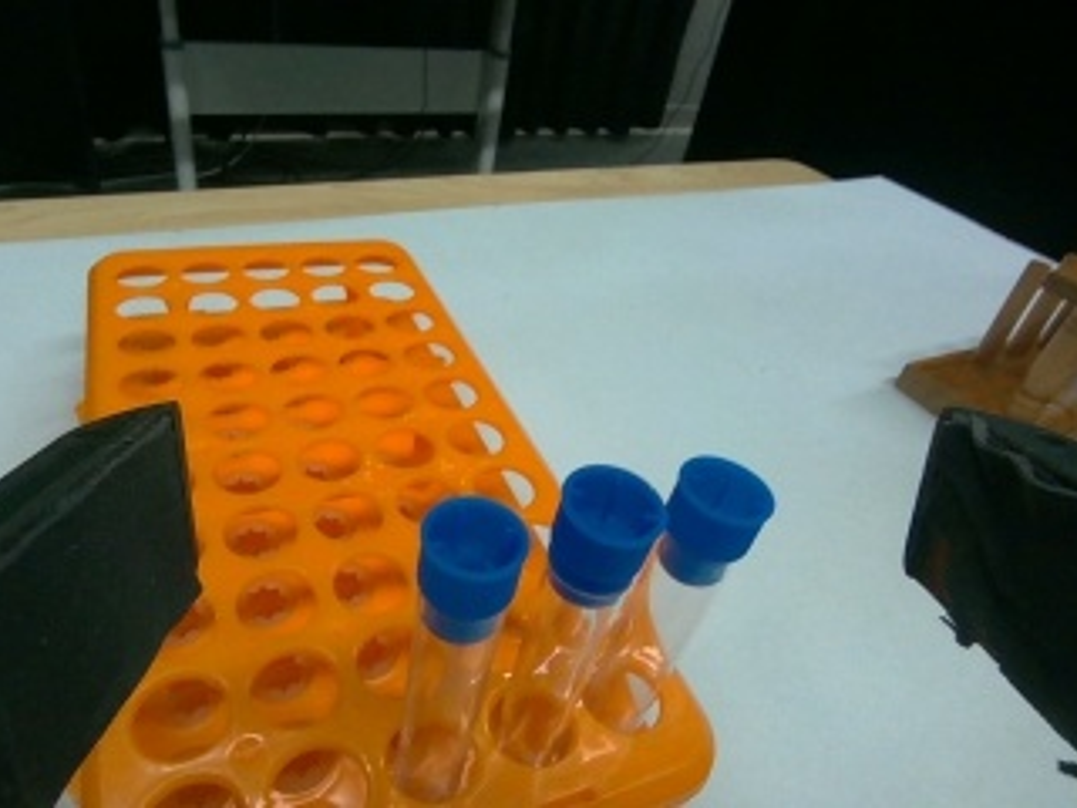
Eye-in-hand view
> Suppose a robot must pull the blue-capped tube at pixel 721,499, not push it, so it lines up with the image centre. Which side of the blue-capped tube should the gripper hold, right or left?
left
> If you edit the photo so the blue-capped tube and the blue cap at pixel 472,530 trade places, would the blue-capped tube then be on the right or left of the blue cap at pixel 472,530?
left
